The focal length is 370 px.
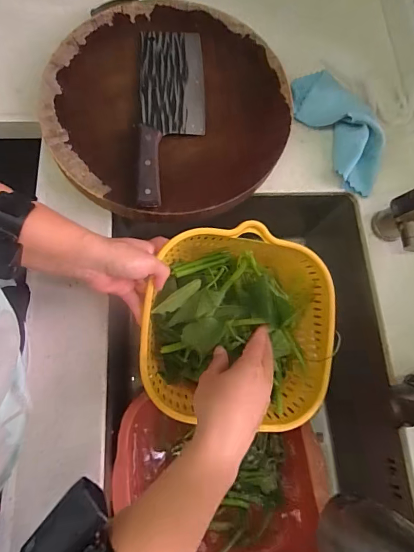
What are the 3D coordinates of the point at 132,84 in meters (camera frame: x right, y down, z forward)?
(-0.112, -0.286, 0.499)

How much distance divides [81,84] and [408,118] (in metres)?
0.51

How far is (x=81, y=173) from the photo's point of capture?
0.47m

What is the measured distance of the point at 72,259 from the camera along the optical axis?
366 millimetres

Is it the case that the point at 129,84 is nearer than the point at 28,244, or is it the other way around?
the point at 28,244

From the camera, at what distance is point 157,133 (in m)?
0.47

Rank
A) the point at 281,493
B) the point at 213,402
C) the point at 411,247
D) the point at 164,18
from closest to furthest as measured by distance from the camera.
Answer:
the point at 213,402 → the point at 411,247 → the point at 164,18 → the point at 281,493

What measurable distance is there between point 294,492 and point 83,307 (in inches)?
15.97

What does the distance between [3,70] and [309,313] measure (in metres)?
0.59

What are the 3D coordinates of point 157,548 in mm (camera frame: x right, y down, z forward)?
(-39, 193, 295)

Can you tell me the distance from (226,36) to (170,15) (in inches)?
3.83

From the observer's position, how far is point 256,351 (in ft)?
1.31

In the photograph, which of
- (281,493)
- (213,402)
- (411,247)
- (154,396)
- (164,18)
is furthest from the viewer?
(281,493)

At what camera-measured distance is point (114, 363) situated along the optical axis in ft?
1.94

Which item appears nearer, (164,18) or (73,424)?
(73,424)

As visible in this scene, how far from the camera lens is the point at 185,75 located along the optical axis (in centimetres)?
50.7

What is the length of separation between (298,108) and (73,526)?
1.916 ft

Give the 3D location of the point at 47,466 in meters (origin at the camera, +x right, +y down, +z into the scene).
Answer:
(-0.186, 0.213, 0.442)

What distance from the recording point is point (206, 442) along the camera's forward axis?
0.32 meters

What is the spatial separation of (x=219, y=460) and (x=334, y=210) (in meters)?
0.43

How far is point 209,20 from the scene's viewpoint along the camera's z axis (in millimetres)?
537

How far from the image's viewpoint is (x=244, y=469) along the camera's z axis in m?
0.60

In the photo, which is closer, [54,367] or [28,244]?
[28,244]
